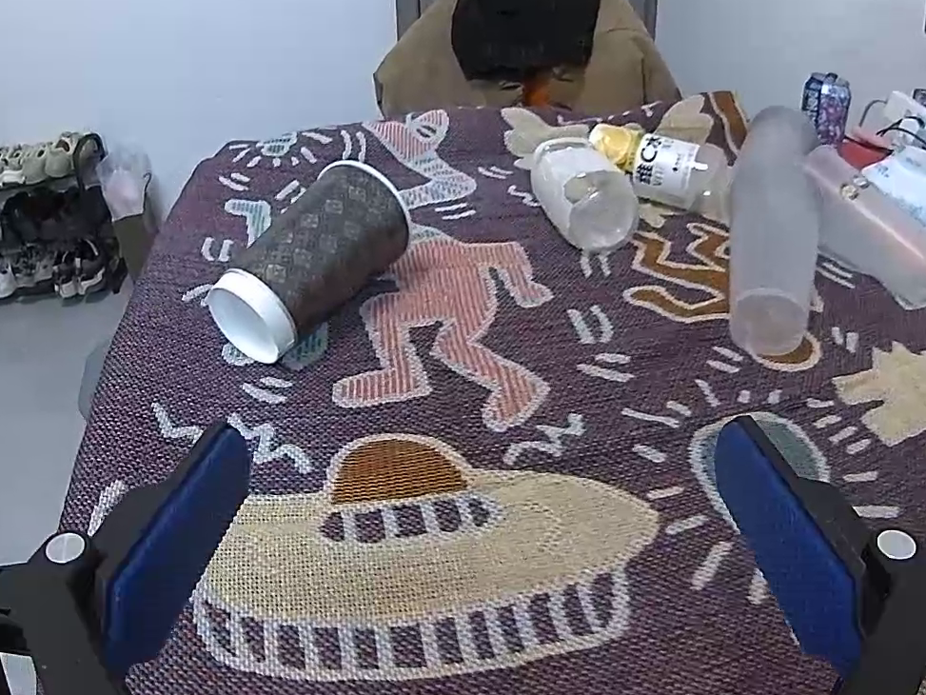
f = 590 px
<question>Along the viewing direction, how far away is the dark patterned paper cup at (344, 232)?</question>
<answer>37.0 centimetres.</answer>
<question>Guess how far the woven cloth at (482, 636) is from the lens.</question>
<answer>Looks like 20.7 centimetres.</answer>
<question>Would the dark patterned paper cup at (344, 232) make it through a 3.2 centimetres-wide passage? Reply YES or NO.</question>
<answer>NO.</answer>
<question>Judging from the image, how far is the woven cloth at (482, 636) from the dark patterned paper cup at (344, 232)?</question>
<answer>Close to 25.4 centimetres.</answer>
